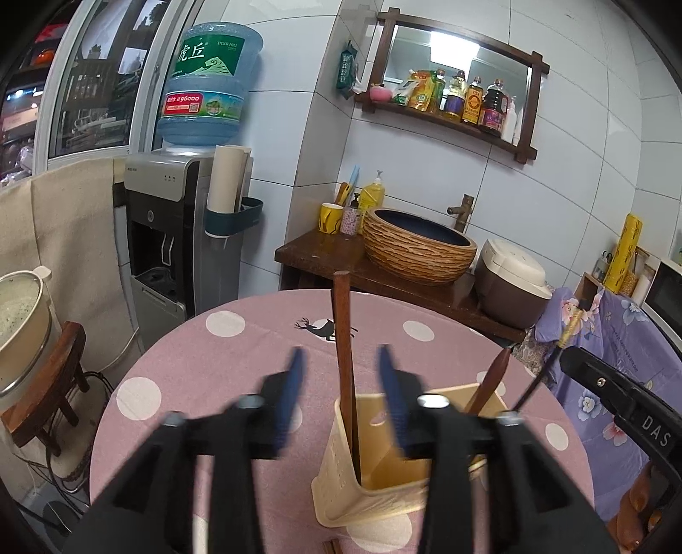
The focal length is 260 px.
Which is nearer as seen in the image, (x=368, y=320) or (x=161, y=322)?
(x=368, y=320)

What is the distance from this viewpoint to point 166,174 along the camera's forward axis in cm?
49.1

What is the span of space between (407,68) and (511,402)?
47.21 inches

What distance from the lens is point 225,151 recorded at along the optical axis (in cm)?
50.3

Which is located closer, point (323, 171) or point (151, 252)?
point (151, 252)

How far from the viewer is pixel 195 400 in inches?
10.61

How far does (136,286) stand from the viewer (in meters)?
0.69

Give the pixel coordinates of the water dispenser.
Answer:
(179, 232)

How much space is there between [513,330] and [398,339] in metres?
0.41

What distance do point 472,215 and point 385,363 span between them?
1062mm

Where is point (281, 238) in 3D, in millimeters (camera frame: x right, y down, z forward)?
(-189, -152, 805)

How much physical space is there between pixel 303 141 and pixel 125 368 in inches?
42.13

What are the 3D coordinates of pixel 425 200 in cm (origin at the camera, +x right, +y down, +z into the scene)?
(34.3, -35.2, 100.1)

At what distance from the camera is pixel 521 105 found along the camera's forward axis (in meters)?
0.69

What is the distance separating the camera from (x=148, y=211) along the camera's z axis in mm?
563

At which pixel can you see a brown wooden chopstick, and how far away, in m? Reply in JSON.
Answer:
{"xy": [345, 354], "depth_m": 0.137}

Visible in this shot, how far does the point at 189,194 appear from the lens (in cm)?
52.7

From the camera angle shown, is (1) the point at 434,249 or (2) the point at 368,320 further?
(1) the point at 434,249

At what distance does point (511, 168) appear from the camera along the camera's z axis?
0.83m

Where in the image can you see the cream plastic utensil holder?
(384,482)
